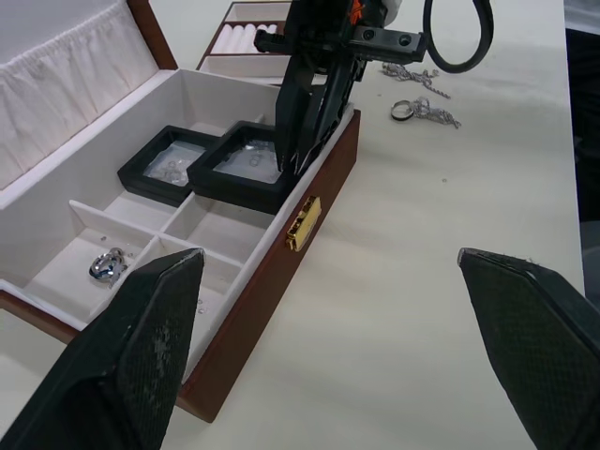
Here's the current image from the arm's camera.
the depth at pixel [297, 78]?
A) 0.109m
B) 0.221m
B)
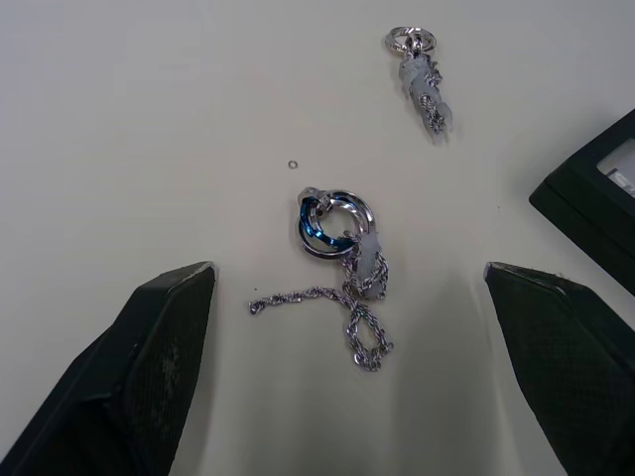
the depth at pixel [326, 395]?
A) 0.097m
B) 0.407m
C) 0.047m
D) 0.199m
A)
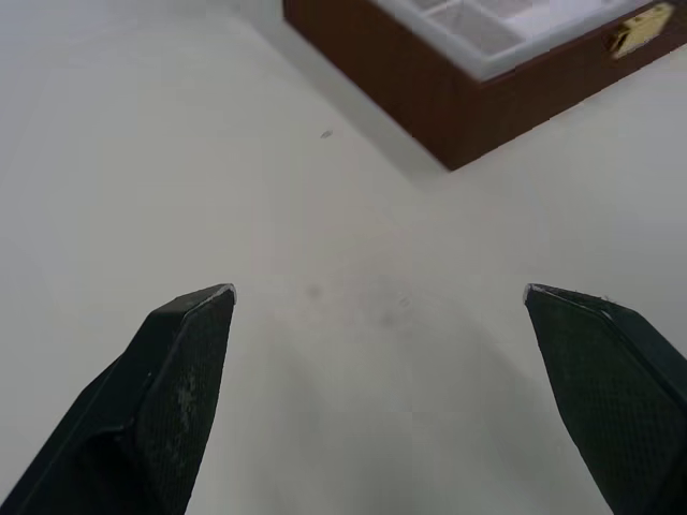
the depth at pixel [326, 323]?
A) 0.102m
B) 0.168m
B)
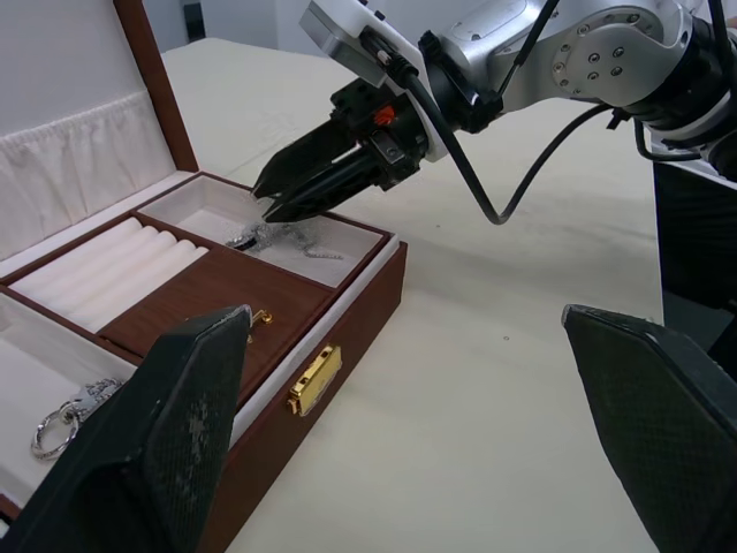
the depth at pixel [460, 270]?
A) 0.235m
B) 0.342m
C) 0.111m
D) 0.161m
B)
